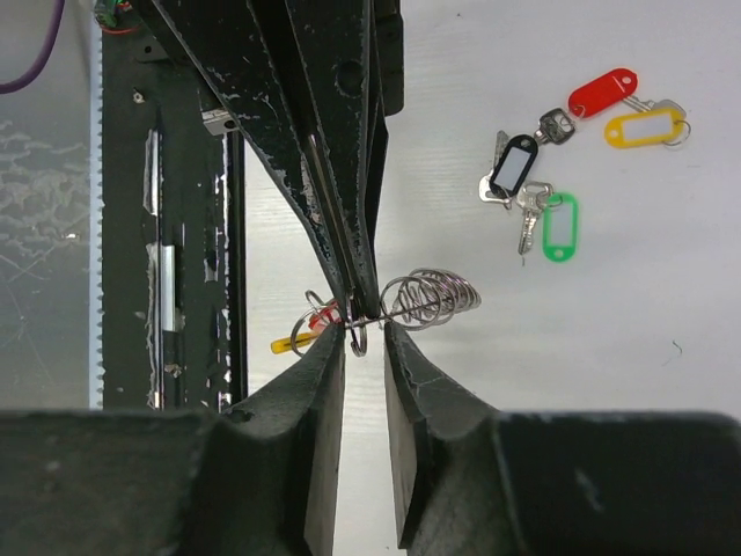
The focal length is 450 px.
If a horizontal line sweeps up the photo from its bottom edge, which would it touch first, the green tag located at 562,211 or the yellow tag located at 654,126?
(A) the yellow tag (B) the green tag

B

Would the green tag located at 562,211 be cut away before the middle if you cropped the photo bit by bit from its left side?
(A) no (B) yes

A

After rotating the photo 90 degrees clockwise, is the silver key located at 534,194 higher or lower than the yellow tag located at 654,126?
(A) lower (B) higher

B

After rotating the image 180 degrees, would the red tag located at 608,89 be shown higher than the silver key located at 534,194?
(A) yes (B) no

B

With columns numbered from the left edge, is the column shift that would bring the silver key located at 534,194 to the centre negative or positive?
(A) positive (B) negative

B

